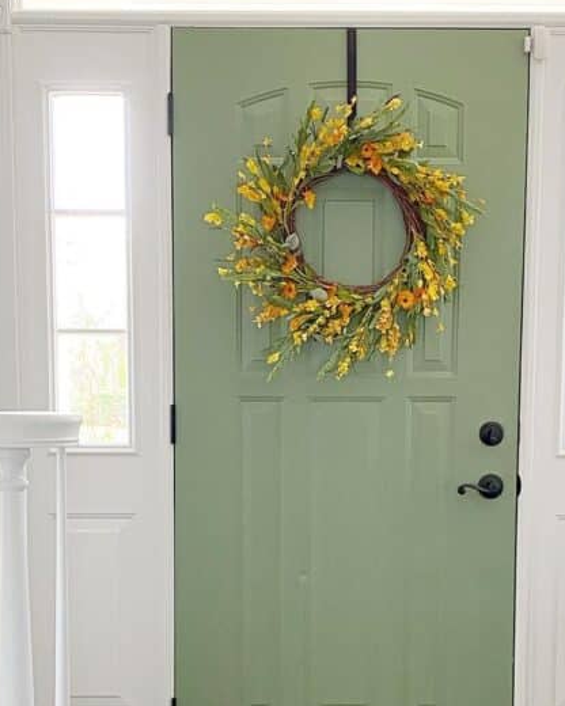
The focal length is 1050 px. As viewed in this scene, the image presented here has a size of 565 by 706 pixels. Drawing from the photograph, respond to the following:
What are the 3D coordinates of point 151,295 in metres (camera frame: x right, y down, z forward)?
(-0.38, -0.16, 3.02)

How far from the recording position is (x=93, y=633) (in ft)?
10.00

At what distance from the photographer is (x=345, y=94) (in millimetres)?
3008

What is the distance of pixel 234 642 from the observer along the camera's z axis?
120 inches

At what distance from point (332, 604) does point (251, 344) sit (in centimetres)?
79

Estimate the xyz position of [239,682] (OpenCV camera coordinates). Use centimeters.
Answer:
(-13, 96, 306)

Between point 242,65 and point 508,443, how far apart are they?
1.32 meters

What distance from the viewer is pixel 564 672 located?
3.08 metres

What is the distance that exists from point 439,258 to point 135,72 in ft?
3.30

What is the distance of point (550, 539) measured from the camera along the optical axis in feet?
10.1

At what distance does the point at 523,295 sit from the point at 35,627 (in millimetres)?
1716

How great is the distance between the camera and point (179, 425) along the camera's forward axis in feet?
9.96

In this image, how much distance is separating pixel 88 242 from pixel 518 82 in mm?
1303

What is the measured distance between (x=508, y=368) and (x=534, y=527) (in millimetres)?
473

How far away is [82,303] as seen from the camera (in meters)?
3.04

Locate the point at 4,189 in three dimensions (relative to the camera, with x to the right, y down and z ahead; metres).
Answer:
(-0.78, -0.46, 2.96)

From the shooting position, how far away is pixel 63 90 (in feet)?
9.79

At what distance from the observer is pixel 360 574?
3.06 meters
